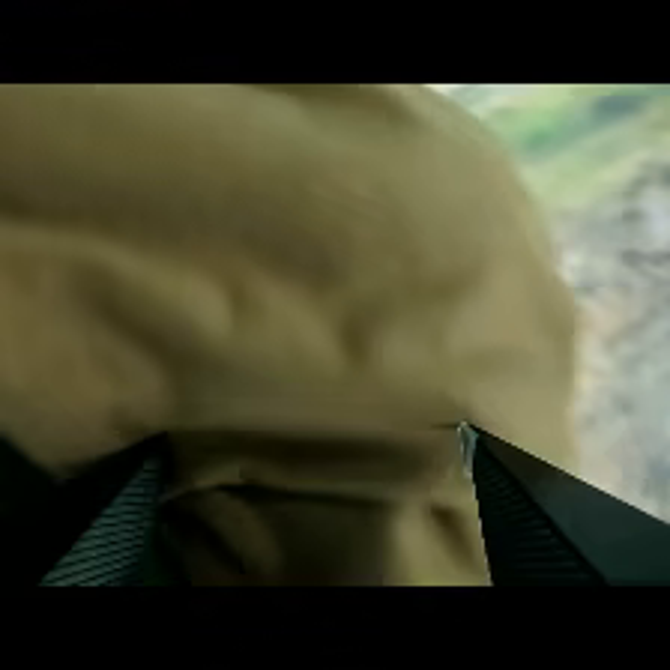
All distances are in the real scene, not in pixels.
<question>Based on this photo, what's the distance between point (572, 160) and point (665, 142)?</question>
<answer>approx 4.3 cm</answer>
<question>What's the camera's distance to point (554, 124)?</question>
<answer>I'd say 25.4 cm.</answer>
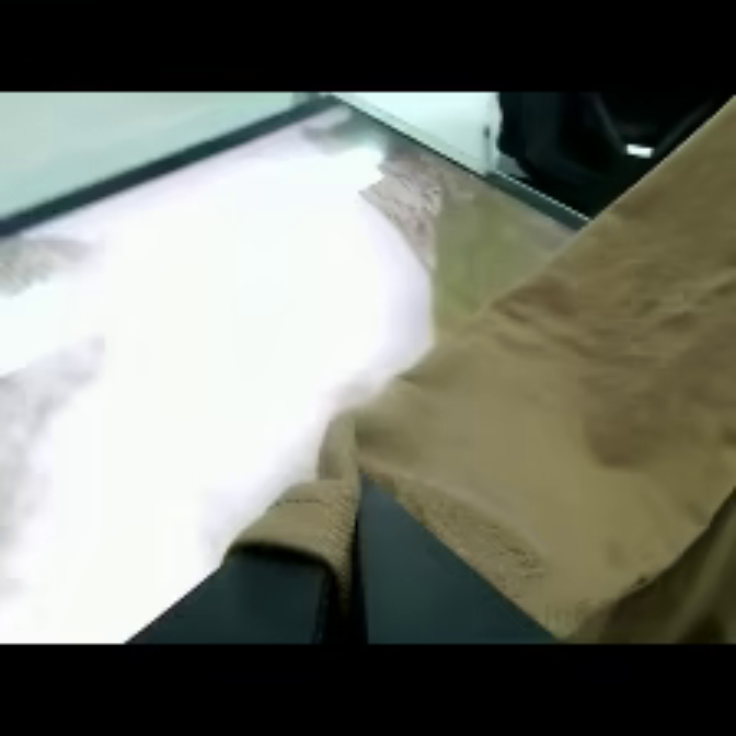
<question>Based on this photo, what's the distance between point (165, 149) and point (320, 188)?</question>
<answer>approx 24.5 cm</answer>
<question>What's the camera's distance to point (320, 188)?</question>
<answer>I'd say 118.3 cm.</answer>
